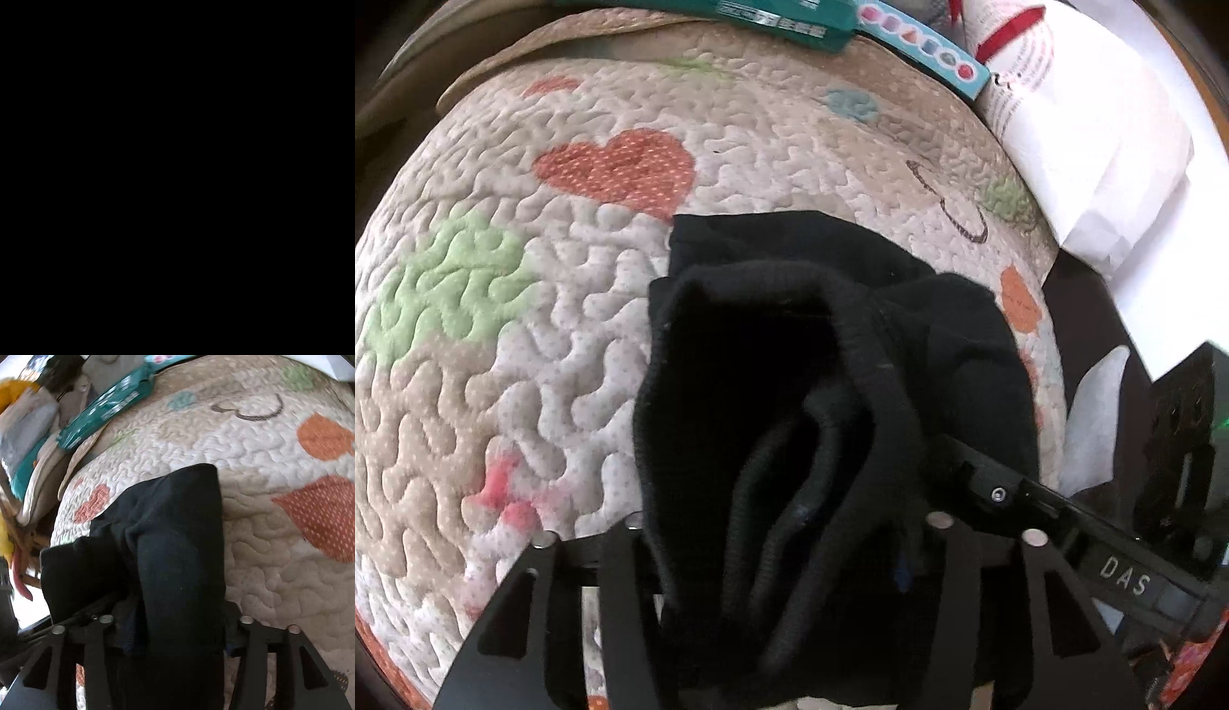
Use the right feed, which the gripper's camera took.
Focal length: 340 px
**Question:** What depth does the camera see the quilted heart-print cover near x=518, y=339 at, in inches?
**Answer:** 3.9

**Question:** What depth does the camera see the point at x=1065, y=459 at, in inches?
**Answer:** 11.2

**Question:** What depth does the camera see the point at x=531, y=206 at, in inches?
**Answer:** 4.3

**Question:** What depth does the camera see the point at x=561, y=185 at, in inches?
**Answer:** 4.7

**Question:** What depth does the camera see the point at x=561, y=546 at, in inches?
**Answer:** 2.6

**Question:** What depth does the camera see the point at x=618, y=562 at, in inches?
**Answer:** 2.4

